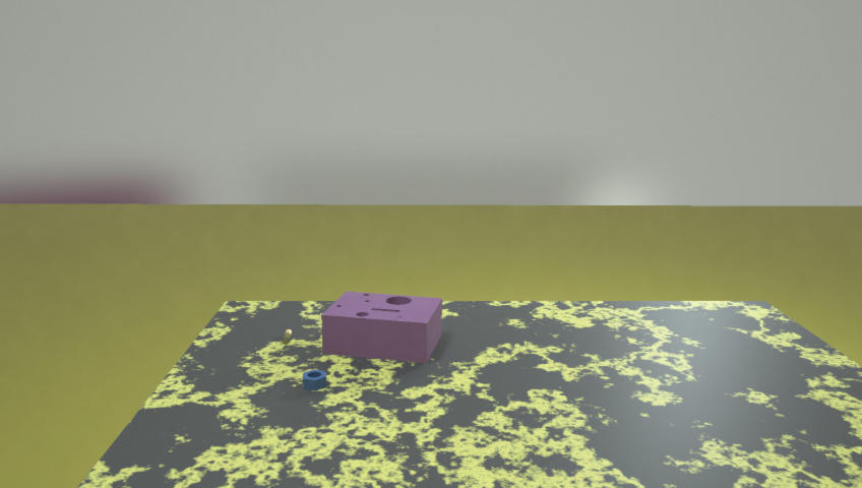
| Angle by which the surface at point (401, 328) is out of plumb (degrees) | 0 |
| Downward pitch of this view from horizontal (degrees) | 14 |
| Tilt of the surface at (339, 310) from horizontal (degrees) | 0 |
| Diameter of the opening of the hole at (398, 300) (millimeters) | 43 |
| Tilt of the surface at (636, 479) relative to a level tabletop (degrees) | 0 |
